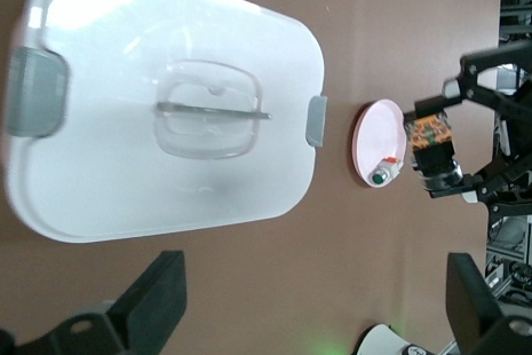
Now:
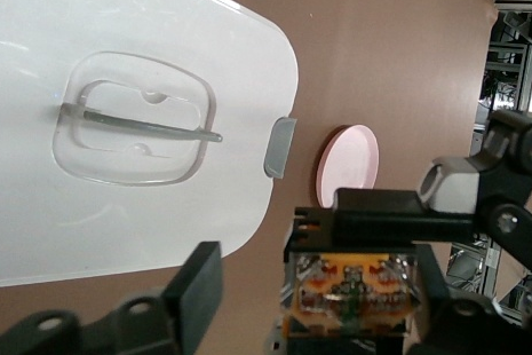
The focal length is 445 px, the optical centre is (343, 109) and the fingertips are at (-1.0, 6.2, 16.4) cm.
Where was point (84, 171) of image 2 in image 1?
[177, 151]
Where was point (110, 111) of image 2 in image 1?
[189, 103]
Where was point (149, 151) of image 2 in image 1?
[219, 132]
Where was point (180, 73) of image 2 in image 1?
[232, 70]
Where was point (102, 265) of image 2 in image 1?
[201, 220]
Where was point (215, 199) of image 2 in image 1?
[273, 166]
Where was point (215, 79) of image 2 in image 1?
[259, 71]
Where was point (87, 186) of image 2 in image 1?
[182, 162]
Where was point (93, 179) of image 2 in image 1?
[184, 156]
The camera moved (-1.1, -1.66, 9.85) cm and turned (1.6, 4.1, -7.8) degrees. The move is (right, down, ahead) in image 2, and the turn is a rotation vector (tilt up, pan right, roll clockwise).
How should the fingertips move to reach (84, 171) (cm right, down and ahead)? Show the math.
In image 1: (177, 151)
Lens distortion: small
Corrected for the turn = (177, 151) rotated by (-1.6, -4.1, 7.8) degrees = (134, 139)
Shift in x = 134 - 84 = 50 px
Pixels from centre = 134 - 343 = -209 px
Depth = (focal length * move right - pixels from centre * move ahead) / shift = (445 * (-1.1) - (-209) * 9.85) / 50 = (-489.5 - (-2058.65)) / 50 = 1569.15 / 50 = 31.4 cm
Right of the camera ~ -18.5 cm
Down from the camera ~ 4.4 cm
Offset = (right, down, depth) - fingertips = (-18.5, 4.4, 31.4) - (-1.0, 6.2, 16.4) = (-17.5, -1.8, 15.0) cm
Between the fingers? no
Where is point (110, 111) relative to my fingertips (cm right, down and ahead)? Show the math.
In image 1: (189, 103)
Lens distortion: small
Corrected for the turn = (189, 103) rotated by (-1.6, -4.1, 7.8) degrees = (154, 92)
Shift in x = 154 - 110 = 44 px
Pixels from centre = 154 - 343 = -189 px
Depth = (focal length * move right - pixels from centre * move ahead) / shift = (445 * (-1.1) - (-189) * 9.85) / 44 = (-489.5 - (-1861.65)) / 44 = 1372.15 / 44 = 31.2 cm
Right of the camera = (x - centre x) * depth / focal length = (110 - 343) * 31.2 / 445 = -16.3 cm
Down from the camera = (y - centre y) * depth / focal length = (111 - 109) * 31.2 / 445 = 0.1 cm
Offset = (right, down, depth) - fingertips = (-16.3, 0.1, 31.2) - (-1.0, 6.2, 16.4) = (-15.3, -6.1, 14.8) cm
Between the fingers? no
